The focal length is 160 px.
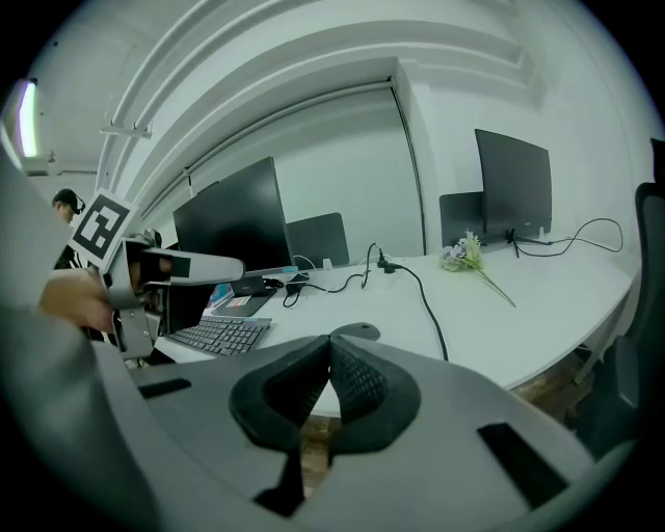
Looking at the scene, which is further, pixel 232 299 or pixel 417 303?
pixel 232 299

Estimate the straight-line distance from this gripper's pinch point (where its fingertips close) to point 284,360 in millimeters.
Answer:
40

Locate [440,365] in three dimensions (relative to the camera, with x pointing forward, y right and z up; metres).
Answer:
(0.061, 0.054, -0.052)

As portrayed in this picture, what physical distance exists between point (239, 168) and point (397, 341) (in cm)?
130.3

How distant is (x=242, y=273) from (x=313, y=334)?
0.790 feet

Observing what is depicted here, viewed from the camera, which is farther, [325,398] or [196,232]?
[196,232]

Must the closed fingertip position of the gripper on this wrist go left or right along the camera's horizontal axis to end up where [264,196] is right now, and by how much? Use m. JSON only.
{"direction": "left", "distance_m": 0.177}

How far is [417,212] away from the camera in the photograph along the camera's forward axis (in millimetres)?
819

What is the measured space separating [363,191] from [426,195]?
0.35m

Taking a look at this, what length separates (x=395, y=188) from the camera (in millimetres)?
806

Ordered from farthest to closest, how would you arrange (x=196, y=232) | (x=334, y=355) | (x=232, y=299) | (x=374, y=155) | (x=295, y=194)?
(x=295, y=194)
(x=374, y=155)
(x=232, y=299)
(x=196, y=232)
(x=334, y=355)

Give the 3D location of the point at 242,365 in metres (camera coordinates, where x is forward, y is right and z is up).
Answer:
(0.061, -0.043, -0.050)

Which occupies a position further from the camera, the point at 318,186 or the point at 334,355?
the point at 318,186

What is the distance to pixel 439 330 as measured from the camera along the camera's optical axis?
0.23 metres

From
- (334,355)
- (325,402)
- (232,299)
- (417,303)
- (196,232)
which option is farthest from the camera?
(232,299)

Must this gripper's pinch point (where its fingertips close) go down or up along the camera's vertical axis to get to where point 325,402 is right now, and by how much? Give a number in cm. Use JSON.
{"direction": "down", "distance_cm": 14.8}

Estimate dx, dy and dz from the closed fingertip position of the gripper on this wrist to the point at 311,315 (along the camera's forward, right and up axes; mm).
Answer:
(295, -50, -91)

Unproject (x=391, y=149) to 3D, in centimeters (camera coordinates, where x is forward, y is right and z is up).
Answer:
(74.2, 32.9, 63.2)

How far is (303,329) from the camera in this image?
35.0cm

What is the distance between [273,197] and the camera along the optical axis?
38.4 cm

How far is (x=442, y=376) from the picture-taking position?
5.2 centimetres

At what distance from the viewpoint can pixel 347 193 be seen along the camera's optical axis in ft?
2.84

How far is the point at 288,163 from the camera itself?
86.4 centimetres

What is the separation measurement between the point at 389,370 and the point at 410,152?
1028mm

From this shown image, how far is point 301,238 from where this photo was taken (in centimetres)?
69.3

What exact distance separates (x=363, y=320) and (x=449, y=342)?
18.1 cm

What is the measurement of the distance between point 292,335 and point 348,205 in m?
0.77
